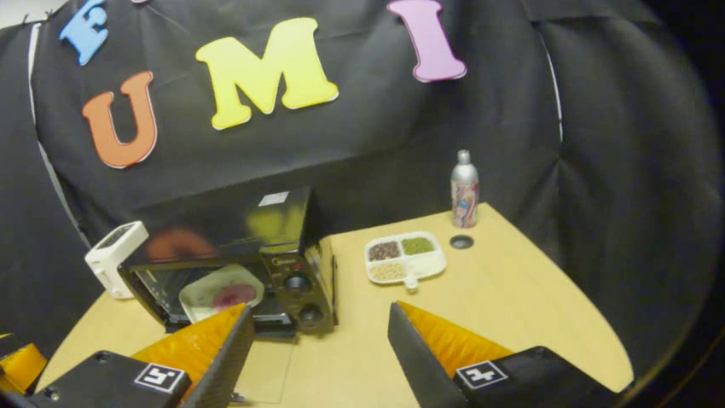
**Question:** Estimate depth: point (155, 292). Give it in centimeters. Number only.
**Answer:** 35.9

**Question:** What's nearer the camera in this picture, point (258, 259) or point (117, 221)?
**Answer:** point (258, 259)

**Question:** Point (356, 108) is how far from the camera? Give it in centimeters. Number only.
**Answer:** 64.8

**Question:** What depth does the camera see point (490, 307) at? Give it in centimeters. Number only.
**Answer:** 38.1

